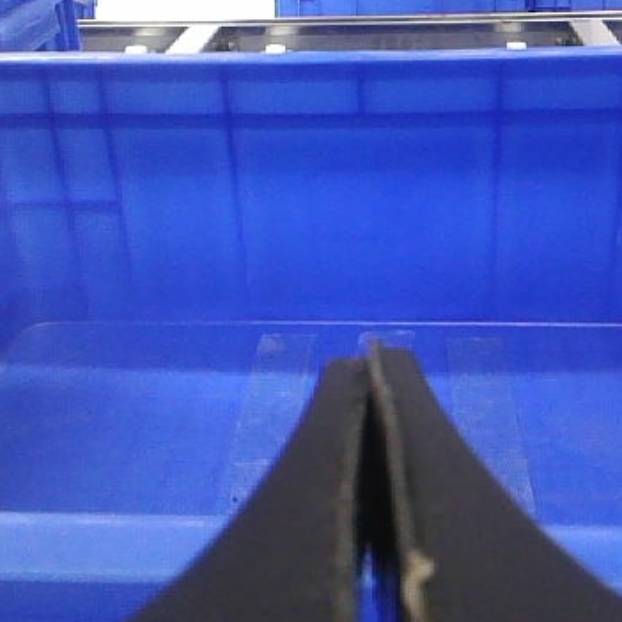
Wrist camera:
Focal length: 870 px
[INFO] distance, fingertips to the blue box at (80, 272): 396 mm
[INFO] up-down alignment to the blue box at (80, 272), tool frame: 143 mm down
